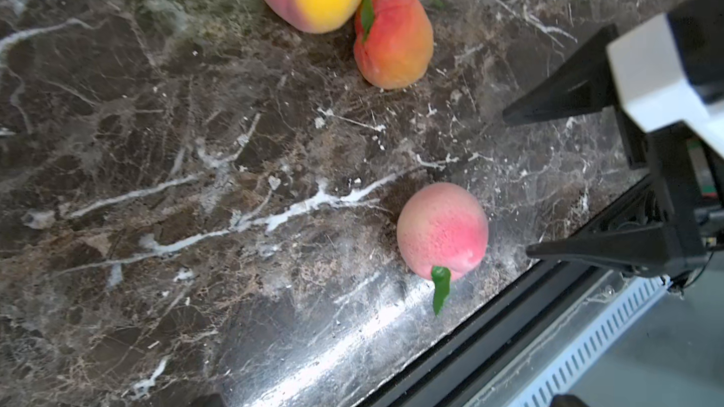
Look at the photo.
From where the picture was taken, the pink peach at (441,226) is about 0.252 metres away.
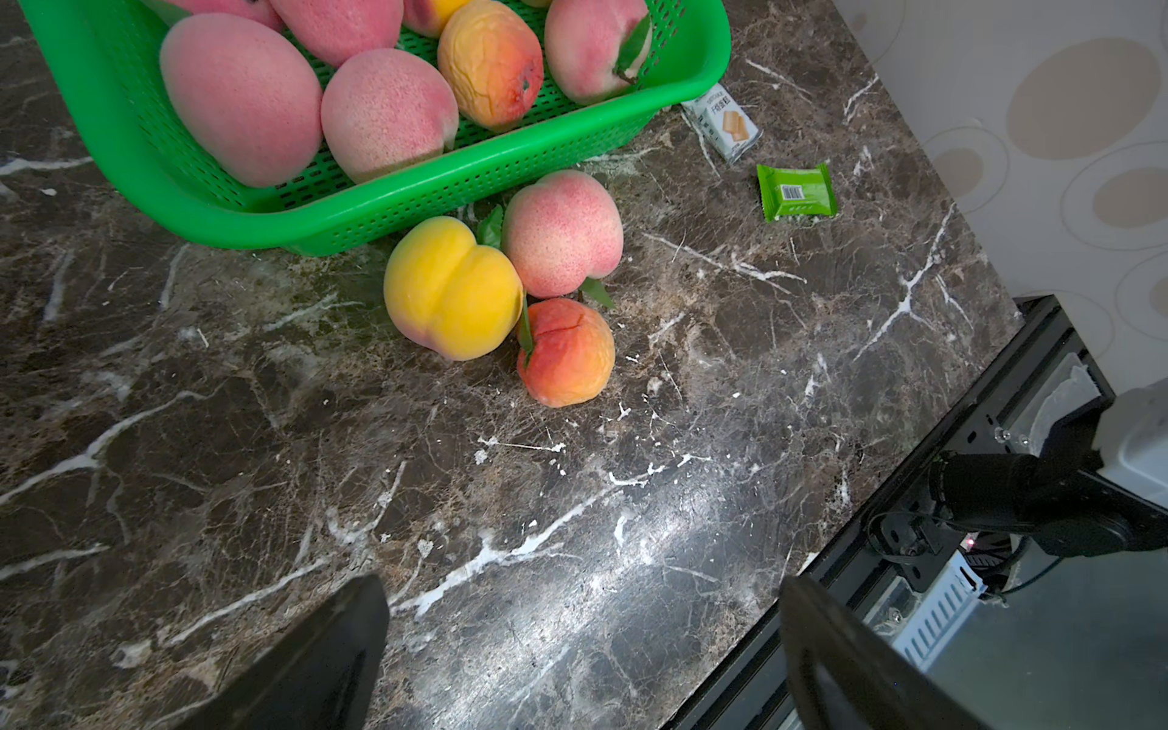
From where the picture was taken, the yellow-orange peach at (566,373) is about 0.251 metres away.
